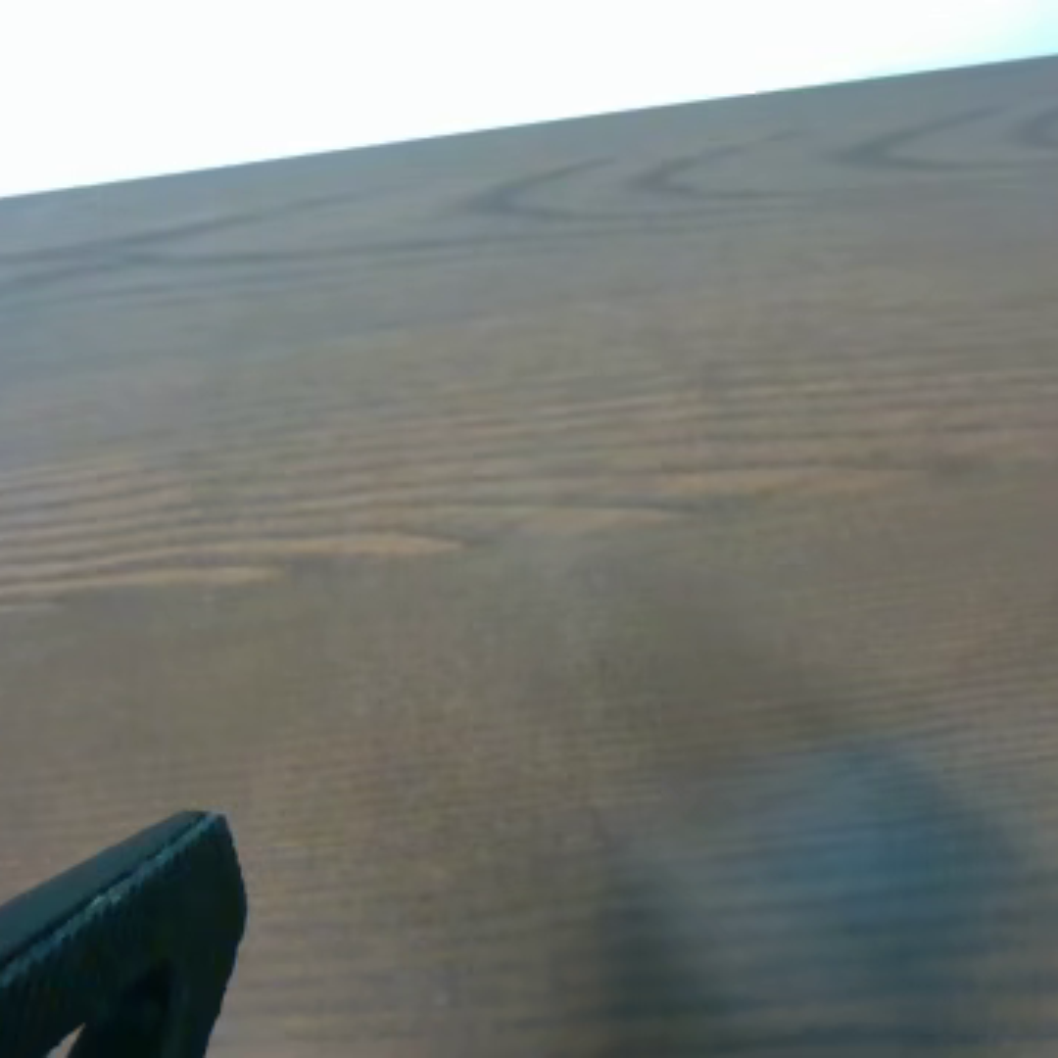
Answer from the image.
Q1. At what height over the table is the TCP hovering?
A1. approximately 0.133 m

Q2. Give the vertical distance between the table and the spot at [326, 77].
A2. approximately 0.037 m

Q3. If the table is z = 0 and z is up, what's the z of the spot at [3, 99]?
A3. approximately 0.048 m

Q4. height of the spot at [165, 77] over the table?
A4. approximately 0.048 m

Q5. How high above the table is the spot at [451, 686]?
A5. approximately 0.000 m

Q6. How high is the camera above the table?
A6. approximately 0.224 m

